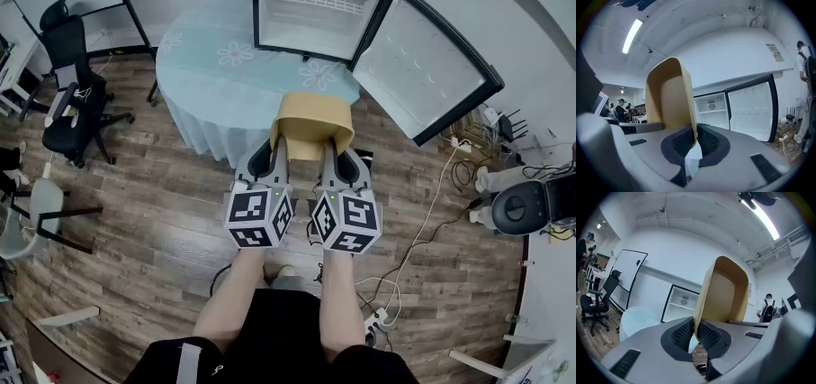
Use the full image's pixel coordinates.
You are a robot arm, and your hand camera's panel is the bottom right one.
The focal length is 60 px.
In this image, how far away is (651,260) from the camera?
101.7 cm

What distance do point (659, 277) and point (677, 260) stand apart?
572mm

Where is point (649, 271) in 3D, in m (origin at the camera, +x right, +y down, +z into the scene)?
(-1.117, -0.392, 1.111)

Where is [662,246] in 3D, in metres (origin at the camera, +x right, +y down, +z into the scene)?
(-0.850, -1.067, 1.126)

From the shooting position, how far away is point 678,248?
1.212 meters

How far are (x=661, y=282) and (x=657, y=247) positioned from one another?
3.091 ft

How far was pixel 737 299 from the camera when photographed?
13.3 cm

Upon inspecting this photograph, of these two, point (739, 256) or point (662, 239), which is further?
point (739, 256)

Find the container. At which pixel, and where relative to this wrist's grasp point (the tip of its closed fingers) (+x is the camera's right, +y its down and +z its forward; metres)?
(726, 293), offset (0.072, -0.039, 0.027)

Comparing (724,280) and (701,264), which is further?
(701,264)

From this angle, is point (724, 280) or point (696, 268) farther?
point (696, 268)

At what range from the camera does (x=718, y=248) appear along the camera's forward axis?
151.8 centimetres

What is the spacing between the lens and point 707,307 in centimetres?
12.6

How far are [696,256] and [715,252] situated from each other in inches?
25.80

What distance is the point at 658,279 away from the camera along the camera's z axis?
1.140m

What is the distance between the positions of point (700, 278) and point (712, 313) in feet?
3.648

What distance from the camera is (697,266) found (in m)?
1.238

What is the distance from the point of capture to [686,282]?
1255mm
